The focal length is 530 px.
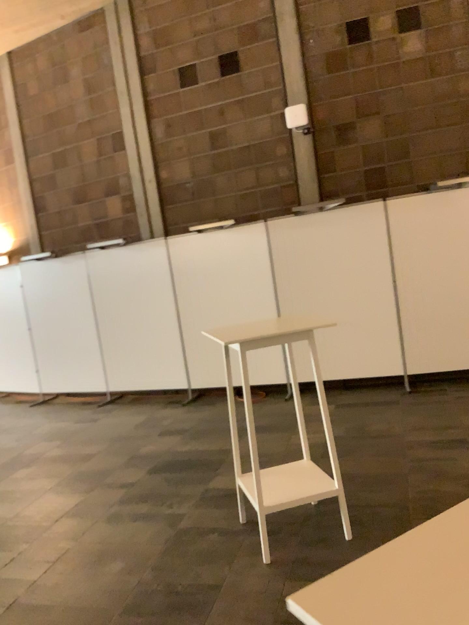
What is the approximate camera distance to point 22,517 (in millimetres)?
3602

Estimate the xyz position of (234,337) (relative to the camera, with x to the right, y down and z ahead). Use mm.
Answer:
(6, 173, 2908)

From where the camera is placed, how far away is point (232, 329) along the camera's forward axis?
296 cm

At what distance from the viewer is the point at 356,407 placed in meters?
4.82

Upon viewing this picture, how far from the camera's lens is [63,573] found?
9.35 ft

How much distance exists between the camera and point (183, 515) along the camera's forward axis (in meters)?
3.30

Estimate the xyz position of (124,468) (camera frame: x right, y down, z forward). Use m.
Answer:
(-0.87, 1.31, 4.21)

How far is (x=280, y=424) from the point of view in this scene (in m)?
4.57

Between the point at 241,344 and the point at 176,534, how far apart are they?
1212 mm

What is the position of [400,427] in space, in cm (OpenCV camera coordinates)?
(136, 99, 427)

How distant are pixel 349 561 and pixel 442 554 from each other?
219 centimetres

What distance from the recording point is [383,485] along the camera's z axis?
3.33 meters

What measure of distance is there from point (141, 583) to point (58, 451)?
2.47 meters

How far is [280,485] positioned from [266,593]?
22.7 inches

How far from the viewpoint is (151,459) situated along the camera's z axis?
4336 millimetres

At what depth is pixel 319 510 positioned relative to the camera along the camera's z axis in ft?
10.3
